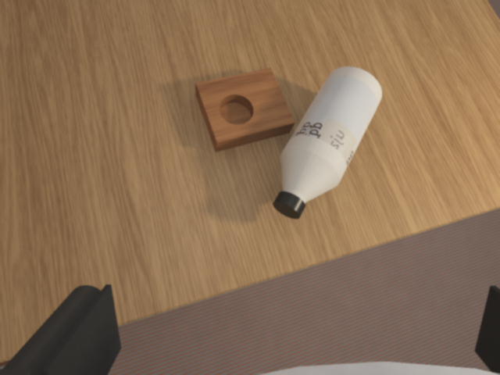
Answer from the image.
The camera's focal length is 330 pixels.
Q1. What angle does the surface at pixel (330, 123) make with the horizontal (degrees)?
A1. 12

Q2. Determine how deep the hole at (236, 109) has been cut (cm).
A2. 1.6

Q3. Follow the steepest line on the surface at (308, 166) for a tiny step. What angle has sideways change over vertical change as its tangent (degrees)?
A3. 57

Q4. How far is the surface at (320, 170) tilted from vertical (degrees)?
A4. 56

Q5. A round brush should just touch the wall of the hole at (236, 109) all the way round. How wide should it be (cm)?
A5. 3.8

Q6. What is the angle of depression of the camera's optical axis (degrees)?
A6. 69

